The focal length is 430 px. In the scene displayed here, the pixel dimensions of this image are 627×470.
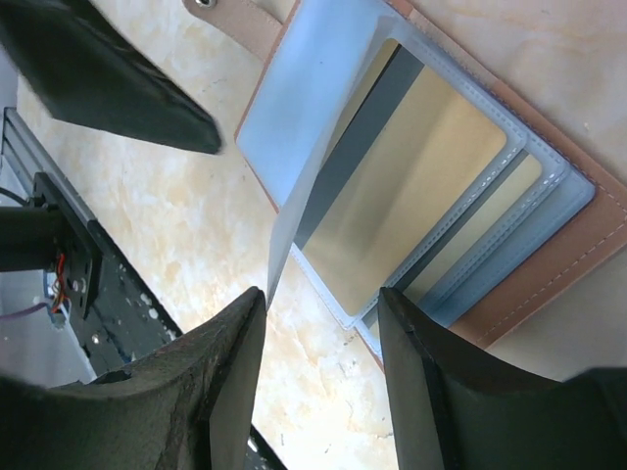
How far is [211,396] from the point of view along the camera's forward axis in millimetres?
81

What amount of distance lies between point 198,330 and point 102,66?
0.297ft

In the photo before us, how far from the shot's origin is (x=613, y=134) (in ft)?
0.360

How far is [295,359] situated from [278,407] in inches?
1.23

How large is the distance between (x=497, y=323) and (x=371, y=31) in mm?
111

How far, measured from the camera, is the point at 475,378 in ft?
0.228

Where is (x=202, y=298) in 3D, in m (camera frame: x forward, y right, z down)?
(0.264, -0.068, 0.039)

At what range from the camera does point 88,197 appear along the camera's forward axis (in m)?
0.402

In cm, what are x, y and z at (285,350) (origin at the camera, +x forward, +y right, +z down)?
(21.0, -1.4, 5.7)

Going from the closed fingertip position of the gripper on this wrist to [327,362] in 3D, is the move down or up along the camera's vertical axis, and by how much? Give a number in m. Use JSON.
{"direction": "down", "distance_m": 0.036}

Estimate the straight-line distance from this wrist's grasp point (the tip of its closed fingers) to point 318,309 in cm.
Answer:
4.6

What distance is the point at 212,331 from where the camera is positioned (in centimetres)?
10.2

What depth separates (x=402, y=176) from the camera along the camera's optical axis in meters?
0.142

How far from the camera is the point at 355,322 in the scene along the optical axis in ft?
0.535

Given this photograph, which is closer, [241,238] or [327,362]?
[327,362]

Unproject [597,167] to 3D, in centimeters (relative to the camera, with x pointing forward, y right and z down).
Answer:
(11.2, 7.8, -1.9)

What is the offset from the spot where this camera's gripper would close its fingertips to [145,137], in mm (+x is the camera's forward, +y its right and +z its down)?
(5, -64, -56)

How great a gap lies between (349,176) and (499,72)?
6.0cm

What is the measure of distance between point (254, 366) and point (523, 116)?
0.111 metres

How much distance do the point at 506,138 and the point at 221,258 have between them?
0.173 meters

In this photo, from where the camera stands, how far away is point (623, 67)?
0.353ft

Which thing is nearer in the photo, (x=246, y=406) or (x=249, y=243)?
(x=246, y=406)

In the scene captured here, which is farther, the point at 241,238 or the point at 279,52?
the point at 241,238

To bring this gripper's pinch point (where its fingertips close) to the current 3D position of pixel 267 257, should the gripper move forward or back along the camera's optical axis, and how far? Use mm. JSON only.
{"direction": "forward", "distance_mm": 69}

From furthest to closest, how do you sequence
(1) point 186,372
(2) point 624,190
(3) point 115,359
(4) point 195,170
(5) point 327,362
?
(3) point 115,359 > (4) point 195,170 > (5) point 327,362 > (2) point 624,190 > (1) point 186,372

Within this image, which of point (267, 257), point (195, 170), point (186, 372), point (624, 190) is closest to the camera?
point (186, 372)

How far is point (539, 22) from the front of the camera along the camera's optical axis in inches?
4.81
